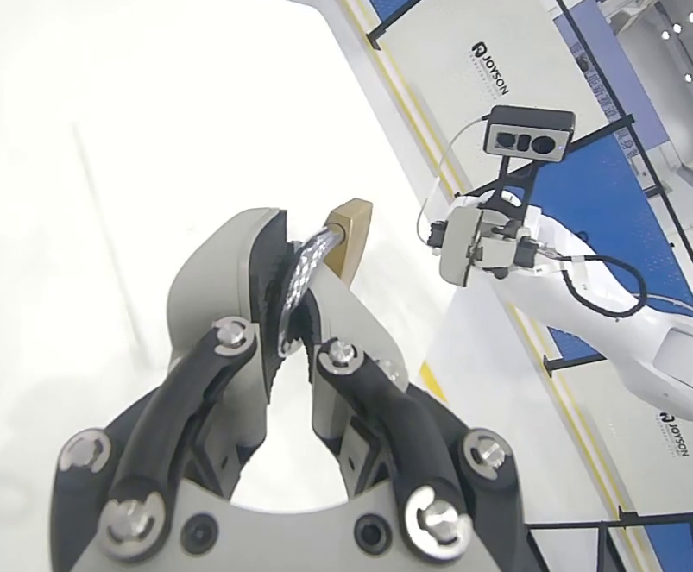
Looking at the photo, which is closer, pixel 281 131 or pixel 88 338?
pixel 88 338

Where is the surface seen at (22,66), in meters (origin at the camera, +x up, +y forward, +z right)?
(0.158, 0.254, -0.234)

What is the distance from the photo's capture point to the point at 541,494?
2845mm

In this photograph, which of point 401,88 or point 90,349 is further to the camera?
point 401,88

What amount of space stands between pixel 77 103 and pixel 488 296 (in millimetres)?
3282

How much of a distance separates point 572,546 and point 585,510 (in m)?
0.730

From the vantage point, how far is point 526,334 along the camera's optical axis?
3750 millimetres

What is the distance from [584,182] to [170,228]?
3.297 metres

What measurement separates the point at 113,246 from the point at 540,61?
3217 millimetres

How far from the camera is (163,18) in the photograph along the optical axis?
1.268ft

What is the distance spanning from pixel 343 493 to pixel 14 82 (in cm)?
44.7

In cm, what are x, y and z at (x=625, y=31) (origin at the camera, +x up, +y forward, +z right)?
(290.9, 470.1, 321.9)

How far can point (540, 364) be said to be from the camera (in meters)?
3.807

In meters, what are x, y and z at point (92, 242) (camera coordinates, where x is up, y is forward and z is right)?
(0.030, 0.268, -0.178)

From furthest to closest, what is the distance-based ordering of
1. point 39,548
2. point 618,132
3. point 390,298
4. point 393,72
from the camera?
point 393,72, point 618,132, point 390,298, point 39,548

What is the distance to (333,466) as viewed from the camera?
1.353 feet

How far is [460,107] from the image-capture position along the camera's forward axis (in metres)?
3.105

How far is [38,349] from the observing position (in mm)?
226

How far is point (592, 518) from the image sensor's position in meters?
3.553

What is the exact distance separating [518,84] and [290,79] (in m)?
2.859

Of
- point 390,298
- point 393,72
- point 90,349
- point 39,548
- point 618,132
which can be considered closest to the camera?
point 39,548

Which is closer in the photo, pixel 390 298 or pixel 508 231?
pixel 508 231

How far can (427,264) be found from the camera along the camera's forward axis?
75.3 cm
